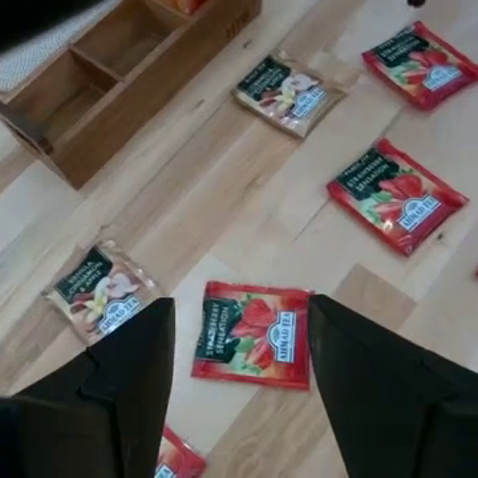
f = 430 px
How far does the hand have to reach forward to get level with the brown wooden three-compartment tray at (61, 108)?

~30 cm

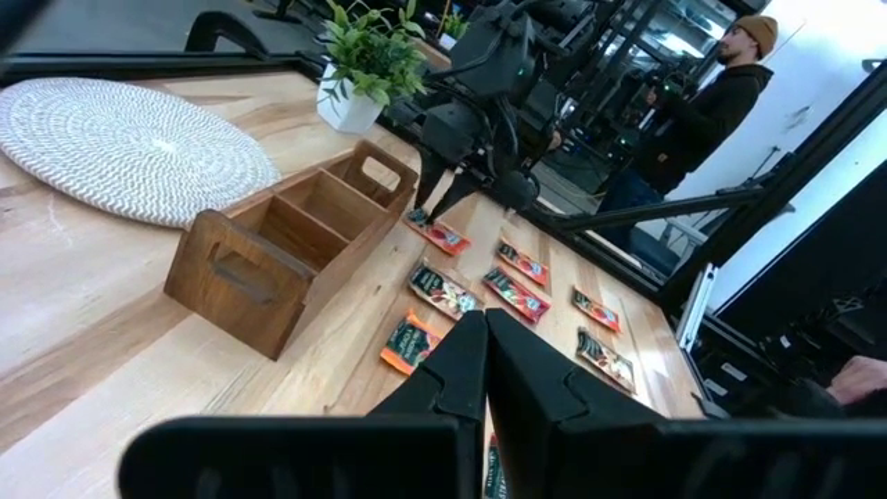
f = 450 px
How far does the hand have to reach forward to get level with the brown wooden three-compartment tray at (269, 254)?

~13 cm

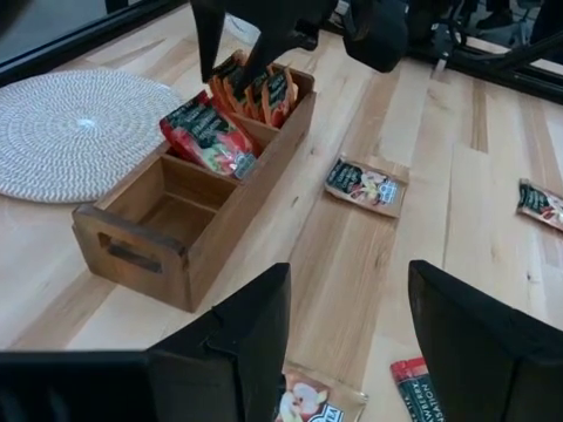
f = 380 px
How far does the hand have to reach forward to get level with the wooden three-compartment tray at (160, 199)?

~19 cm

